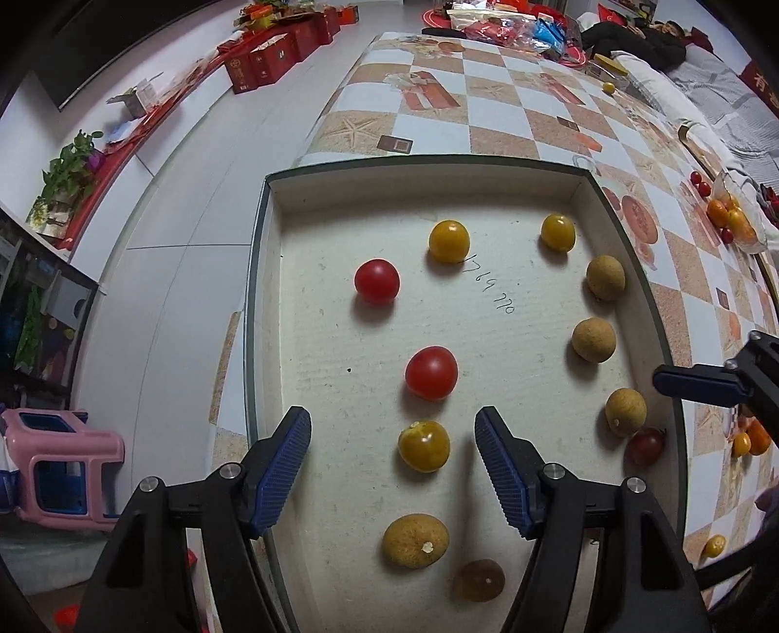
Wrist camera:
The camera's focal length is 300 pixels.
the yellow cherry tomato located at (x=450, y=240) breadth: 2.1 cm.
the yellow cherry tomato located at (x=450, y=240) distance from the tray located at (x=331, y=354): 8.2 cm.
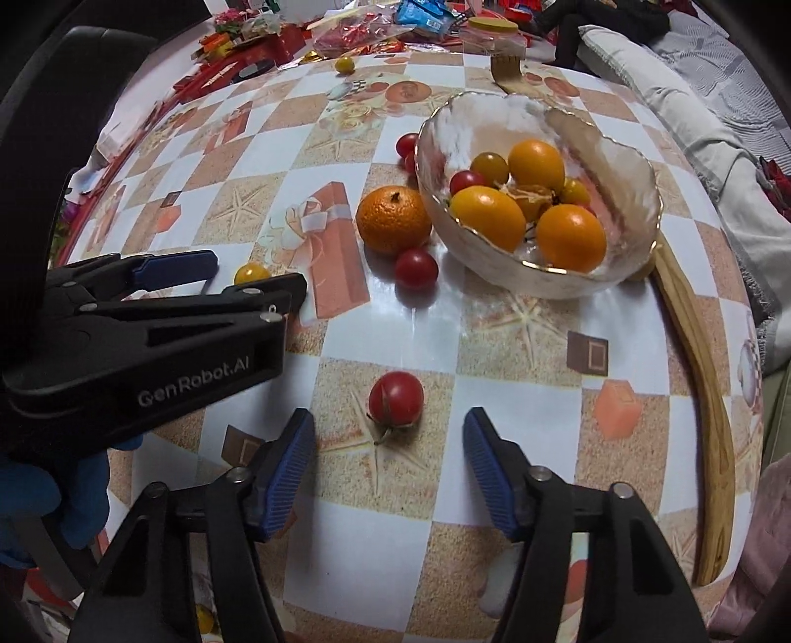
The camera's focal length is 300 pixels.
the red cherry tomato located at (x=416, y=266) breadth: 2.0 cm.
the red cherry tomato located at (x=416, y=266) distance from the orange located at (x=394, y=222): 2.3 cm.
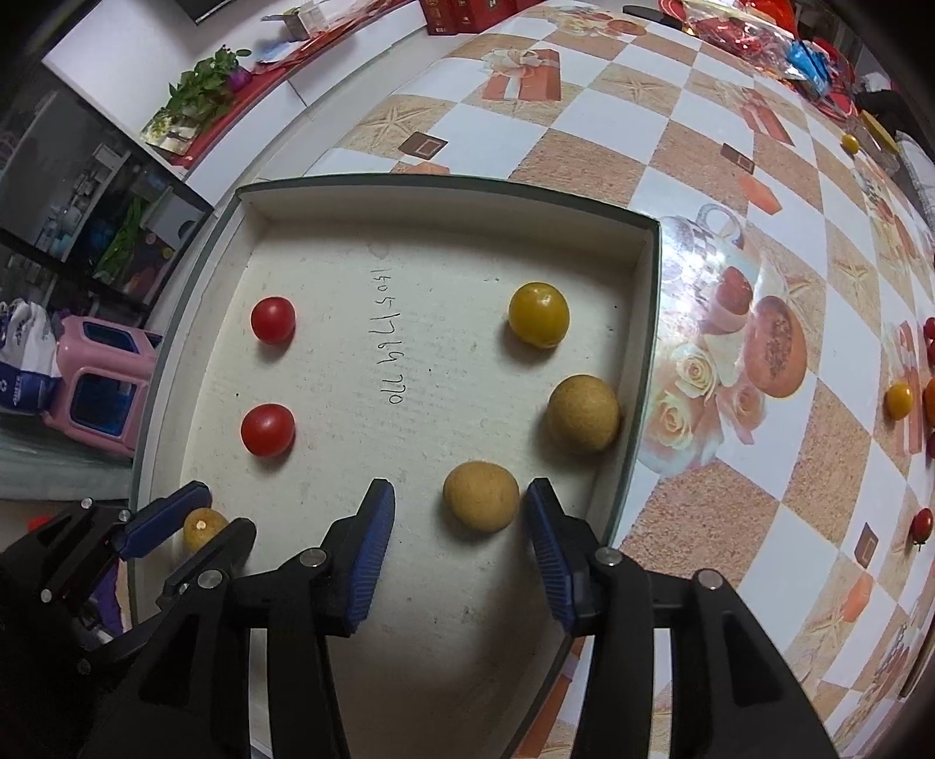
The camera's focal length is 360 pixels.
the yellow fruit located at (x=537, y=306) breadth: 2.3 cm.
the yellow fruit located at (x=537, y=306) distance from the red cherry tomato located at (x=267, y=428): 11.4 cm.
